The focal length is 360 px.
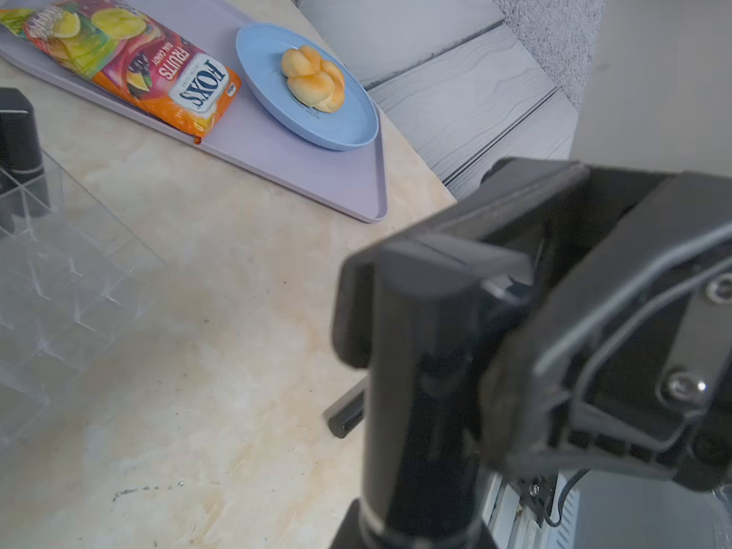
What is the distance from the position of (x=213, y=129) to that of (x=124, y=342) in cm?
22.7

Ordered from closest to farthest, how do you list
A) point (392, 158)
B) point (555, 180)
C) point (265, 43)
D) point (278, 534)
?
point (555, 180) → point (278, 534) → point (265, 43) → point (392, 158)

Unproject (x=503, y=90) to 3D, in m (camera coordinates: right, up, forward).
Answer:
(0.239, 0.291, 0.615)

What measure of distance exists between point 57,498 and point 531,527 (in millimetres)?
397

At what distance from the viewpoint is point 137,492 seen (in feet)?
0.721

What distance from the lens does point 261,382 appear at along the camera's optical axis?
0.291 m

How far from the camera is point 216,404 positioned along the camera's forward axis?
0.267 m

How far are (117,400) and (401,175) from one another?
1.491 ft

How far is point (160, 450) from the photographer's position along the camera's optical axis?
0.774 ft

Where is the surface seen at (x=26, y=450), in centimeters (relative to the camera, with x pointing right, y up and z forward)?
(-18.4, -9.1, 20.8)

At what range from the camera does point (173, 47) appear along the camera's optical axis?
0.382 meters

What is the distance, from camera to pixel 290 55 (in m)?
0.488

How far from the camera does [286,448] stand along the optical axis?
0.274 metres

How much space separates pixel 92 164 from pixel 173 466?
0.232 meters

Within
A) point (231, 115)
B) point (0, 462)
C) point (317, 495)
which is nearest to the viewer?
point (0, 462)

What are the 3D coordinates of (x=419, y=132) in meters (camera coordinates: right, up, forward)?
(0.107, 0.248, 0.693)

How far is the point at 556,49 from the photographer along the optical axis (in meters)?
0.565

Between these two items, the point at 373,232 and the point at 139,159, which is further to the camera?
the point at 373,232

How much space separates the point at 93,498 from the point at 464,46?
70.6 cm

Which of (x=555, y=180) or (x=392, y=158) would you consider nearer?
(x=555, y=180)

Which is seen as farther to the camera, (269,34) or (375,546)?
(269,34)

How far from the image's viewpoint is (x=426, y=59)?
65.0cm

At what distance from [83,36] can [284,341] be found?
11.15 inches
